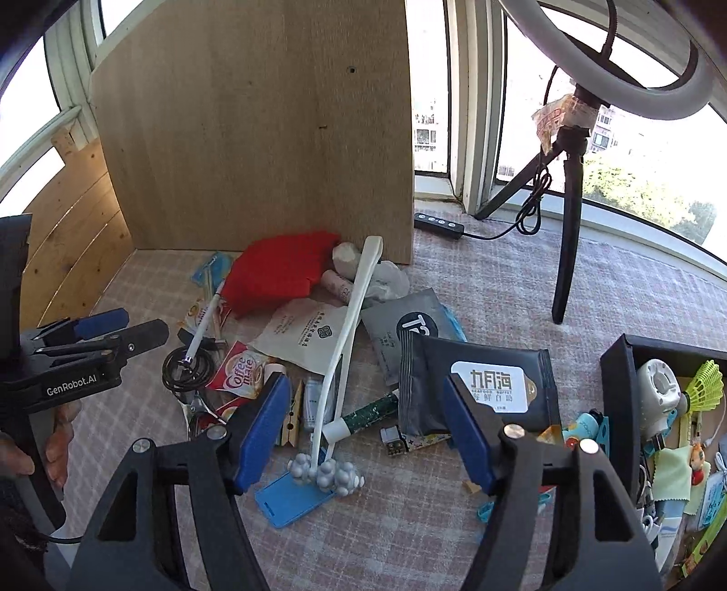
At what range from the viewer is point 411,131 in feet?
0.690

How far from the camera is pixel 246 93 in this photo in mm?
211

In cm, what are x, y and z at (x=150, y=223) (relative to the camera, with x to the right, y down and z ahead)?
(-38.1, -14.1, 37.8)

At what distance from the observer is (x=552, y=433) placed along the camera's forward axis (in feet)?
0.493

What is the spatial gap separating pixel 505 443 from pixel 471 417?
1.8 cm

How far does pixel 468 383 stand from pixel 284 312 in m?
0.194

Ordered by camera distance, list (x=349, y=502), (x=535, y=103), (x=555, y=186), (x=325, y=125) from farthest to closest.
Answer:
(x=555, y=186) → (x=535, y=103) → (x=325, y=125) → (x=349, y=502)

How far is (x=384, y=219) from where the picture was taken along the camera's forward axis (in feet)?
0.908

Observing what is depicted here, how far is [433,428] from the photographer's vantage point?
0.571 feet

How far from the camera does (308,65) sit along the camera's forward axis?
0.605ft

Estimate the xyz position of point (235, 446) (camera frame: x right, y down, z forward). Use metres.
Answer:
(-0.037, 0.041, 0.067)

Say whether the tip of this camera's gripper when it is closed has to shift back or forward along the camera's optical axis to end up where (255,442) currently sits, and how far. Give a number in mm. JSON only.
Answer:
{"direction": "back", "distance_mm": 56}

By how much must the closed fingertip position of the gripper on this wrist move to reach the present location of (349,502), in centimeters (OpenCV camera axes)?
(-1.2, 11.5, 4.5)

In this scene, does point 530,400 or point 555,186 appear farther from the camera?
point 555,186

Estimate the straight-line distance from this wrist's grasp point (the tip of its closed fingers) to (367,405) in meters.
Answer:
0.087

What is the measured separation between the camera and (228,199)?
30.8 cm

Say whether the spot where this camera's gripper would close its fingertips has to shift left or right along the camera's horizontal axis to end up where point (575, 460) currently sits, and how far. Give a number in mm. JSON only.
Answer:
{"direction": "right", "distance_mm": 65}

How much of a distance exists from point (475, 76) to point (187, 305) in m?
0.441

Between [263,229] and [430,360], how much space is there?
253mm

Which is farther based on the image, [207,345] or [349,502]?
[207,345]

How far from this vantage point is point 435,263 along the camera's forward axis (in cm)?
30.5

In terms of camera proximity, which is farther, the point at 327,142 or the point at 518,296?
the point at 518,296

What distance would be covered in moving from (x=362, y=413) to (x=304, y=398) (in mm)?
53

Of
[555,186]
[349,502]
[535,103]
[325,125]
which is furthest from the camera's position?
[555,186]

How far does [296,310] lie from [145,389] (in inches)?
8.62

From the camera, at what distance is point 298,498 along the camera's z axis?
6.90 inches

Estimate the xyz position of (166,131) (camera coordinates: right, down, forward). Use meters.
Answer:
(-0.268, -0.231, 0.253)
